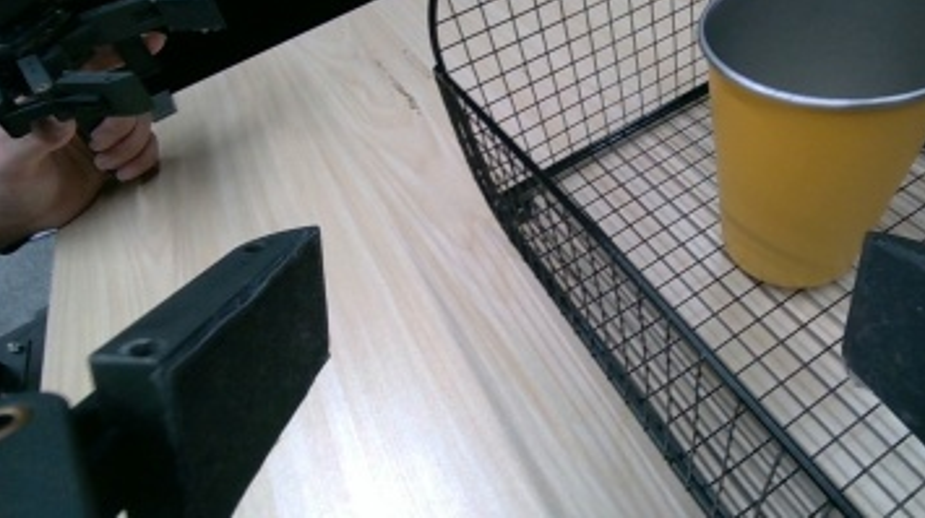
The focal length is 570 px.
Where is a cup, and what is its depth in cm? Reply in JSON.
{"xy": [832, 115], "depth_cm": 16.2}
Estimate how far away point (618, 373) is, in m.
0.241
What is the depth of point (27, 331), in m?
1.273
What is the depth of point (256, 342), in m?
0.069
